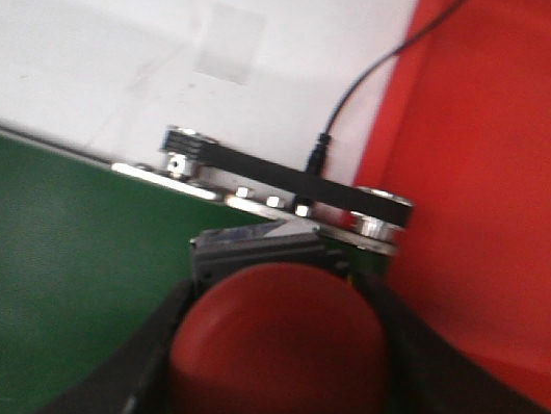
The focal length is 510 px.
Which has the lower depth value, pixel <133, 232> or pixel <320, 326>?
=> Pixel <320, 326>.
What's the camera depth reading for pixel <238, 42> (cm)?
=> About 28.3 cm.
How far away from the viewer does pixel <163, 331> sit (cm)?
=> About 9.0 cm.
